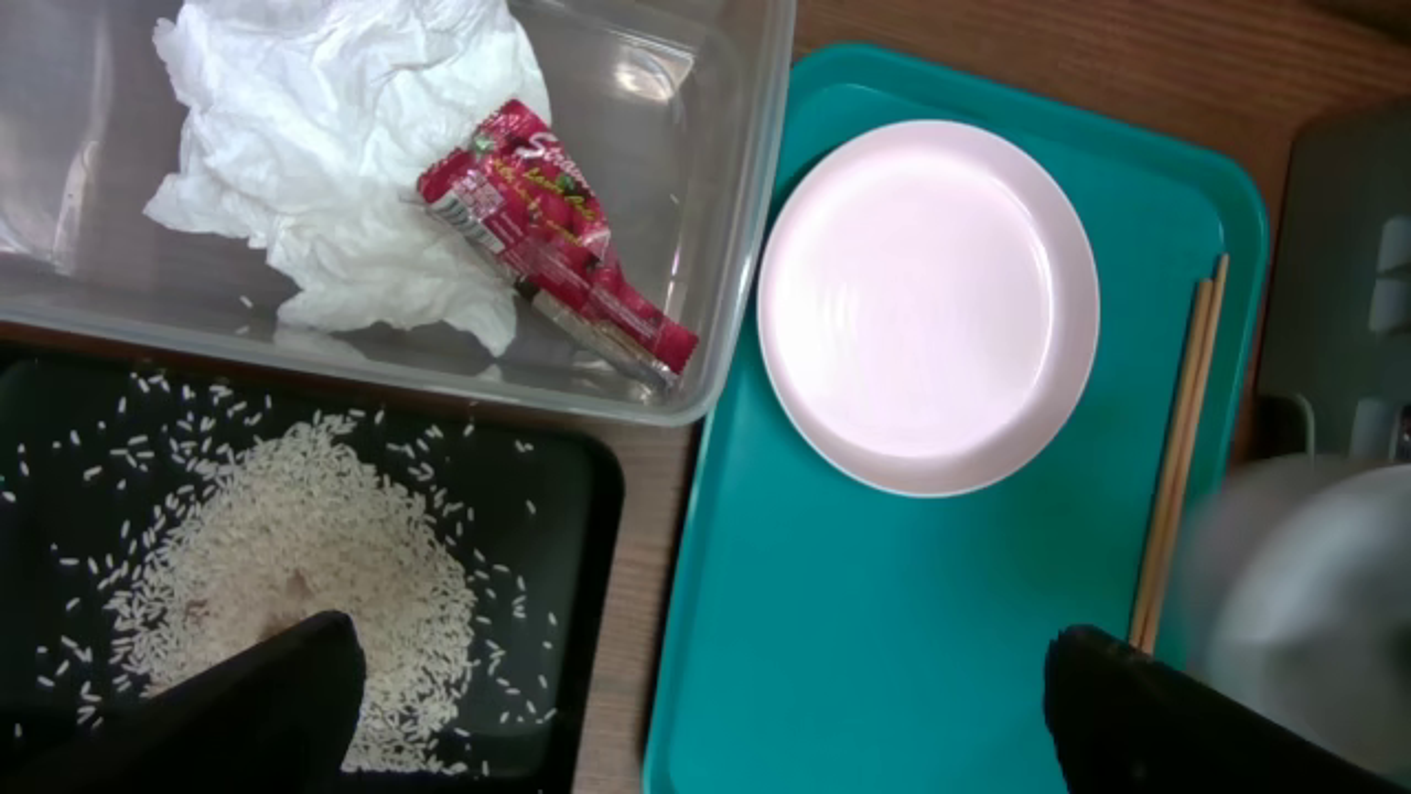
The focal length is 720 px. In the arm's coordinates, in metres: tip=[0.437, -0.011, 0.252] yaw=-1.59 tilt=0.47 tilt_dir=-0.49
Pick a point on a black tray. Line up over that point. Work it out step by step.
Black tray: pixel (60, 389)
Going straight down, the gripper lands at: (583, 450)
Error right in the image ≈ -0.217 m
Error up in the image ≈ 0.029 m
Image right, in the arm's axes = (cos(yaw), sin(yaw)) = (cos(-1.59), sin(-1.59)) = (-0.019, -1.000)
Image up, in the arm's axes = (-sin(yaw), cos(yaw)) = (1.000, -0.019)
Move = error right × image right + error up × image up = -0.217 × (-0.019, -1.000) + 0.029 × (1.000, -0.019) = (0.033, 0.216) m
New position = tip + move = (0.437, -0.011) + (0.033, 0.216) = (0.470, 0.205) m
Distance to move = √(0.033² + 0.216²) = 0.219 m
Already lined up (within 0.02 m)? 0.219 ≥ 0.02, so no
